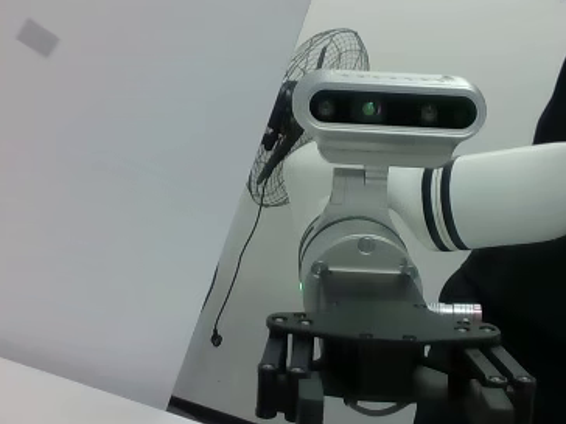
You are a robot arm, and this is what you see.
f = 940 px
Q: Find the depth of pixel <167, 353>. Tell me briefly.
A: The camera depth at pixel <167, 353> is 82.8 cm.
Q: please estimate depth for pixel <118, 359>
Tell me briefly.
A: The camera sees pixel <118, 359> at a depth of 82.6 cm.
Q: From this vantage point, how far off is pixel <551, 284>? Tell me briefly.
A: Judging by eye, pixel <551, 284> is 88.9 cm from the camera.
